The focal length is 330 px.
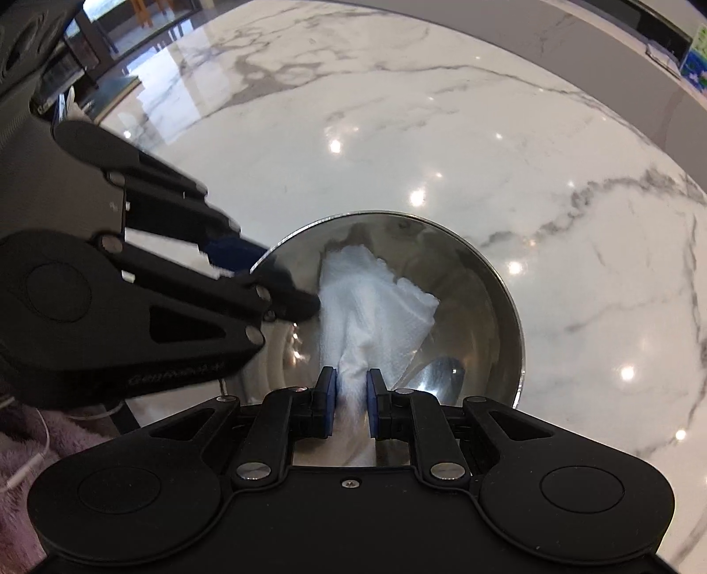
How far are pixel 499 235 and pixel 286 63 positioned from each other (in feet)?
1.095

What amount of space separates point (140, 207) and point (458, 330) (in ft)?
0.472

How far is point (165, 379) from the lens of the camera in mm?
76

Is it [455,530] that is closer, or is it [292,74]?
[455,530]

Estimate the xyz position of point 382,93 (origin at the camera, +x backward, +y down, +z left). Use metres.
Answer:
(-0.291, -0.208, -0.031)

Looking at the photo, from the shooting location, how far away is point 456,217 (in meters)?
0.229

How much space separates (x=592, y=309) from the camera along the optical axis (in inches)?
7.61

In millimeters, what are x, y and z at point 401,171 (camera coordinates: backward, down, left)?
(-249, -101, -40)

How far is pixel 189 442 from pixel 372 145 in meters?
0.264

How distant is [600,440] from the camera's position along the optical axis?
0.161 metres

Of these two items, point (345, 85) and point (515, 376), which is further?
point (345, 85)

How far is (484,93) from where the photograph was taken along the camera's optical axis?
283 mm

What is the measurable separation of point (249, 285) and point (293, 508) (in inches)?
3.59

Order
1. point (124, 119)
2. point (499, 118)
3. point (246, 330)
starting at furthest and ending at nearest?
point (124, 119), point (499, 118), point (246, 330)

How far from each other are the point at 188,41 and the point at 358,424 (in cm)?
70.5

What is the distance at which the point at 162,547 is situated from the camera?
0.106 feet

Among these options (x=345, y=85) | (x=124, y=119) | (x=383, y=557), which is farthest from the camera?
(x=124, y=119)

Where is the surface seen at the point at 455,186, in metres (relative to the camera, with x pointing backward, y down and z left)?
(-0.239, -0.086, -0.081)

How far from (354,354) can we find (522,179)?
0.210 meters

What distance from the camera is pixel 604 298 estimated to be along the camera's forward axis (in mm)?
195

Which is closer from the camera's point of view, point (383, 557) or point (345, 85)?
point (383, 557)

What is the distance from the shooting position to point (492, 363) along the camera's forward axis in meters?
0.128

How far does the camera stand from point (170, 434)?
0.067m
